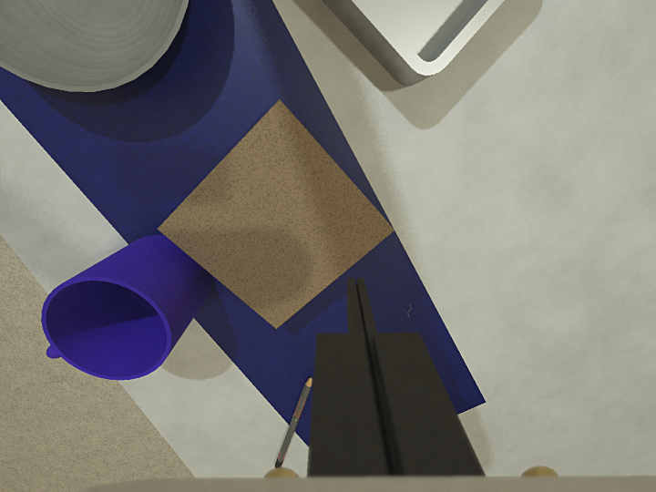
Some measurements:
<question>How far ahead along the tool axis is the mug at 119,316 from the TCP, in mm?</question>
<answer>Around 107 mm to go.</answer>
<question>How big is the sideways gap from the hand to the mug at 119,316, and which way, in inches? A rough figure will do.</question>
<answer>Maybe 8 in to the left.</answer>
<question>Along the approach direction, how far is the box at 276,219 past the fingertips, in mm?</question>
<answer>99 mm or so.</answer>
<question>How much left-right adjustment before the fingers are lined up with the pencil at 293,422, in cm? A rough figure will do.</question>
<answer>5 cm to the left.</answer>
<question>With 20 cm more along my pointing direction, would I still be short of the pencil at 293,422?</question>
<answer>No.</answer>
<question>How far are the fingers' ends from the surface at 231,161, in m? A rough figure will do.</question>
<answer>I estimate 0.13 m.</answer>
